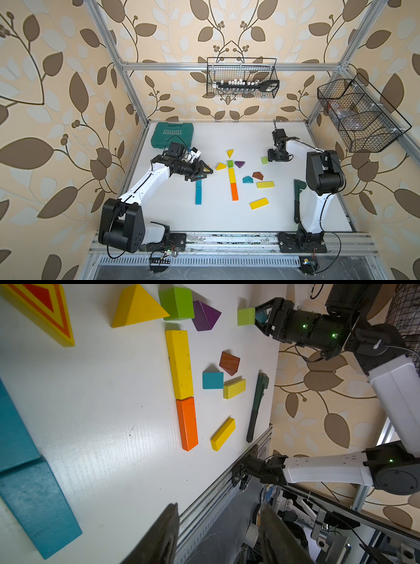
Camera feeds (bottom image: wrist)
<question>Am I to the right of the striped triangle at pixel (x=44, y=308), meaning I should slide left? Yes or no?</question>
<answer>Yes</answer>
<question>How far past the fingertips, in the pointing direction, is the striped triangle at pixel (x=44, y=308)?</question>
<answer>2.7 inches</answer>
